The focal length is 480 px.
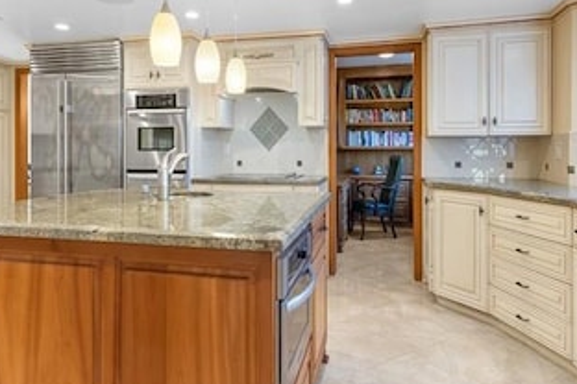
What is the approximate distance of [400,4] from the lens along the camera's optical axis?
3.54 metres

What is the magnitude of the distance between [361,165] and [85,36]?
14.9 ft

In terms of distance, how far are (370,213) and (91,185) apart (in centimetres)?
420

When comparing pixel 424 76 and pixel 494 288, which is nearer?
pixel 494 288

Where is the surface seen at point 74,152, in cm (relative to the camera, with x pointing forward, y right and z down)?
(454, -207, -39)

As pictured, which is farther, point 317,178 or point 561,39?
point 317,178

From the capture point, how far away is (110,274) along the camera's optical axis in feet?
4.95

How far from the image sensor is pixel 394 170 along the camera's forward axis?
677cm

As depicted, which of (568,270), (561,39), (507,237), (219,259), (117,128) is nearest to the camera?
(219,259)

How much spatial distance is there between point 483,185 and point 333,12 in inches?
67.7

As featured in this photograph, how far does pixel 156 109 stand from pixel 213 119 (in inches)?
20.9

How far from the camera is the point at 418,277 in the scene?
4507 mm

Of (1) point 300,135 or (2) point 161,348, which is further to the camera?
(1) point 300,135

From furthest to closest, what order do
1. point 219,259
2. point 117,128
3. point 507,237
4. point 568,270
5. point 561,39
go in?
point 117,128, point 561,39, point 507,237, point 568,270, point 219,259

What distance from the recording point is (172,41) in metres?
1.94

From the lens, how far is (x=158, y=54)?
195 centimetres

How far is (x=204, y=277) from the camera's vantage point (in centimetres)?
144

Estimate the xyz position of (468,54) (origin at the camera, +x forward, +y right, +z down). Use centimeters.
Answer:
(402, 148, -115)

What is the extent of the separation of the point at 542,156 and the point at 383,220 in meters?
3.29

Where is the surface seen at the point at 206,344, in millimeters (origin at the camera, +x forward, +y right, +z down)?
(1446, -251, 458)

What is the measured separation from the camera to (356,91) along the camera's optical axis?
23.6 feet

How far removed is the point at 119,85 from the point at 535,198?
3583 mm

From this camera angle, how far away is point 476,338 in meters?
3.12
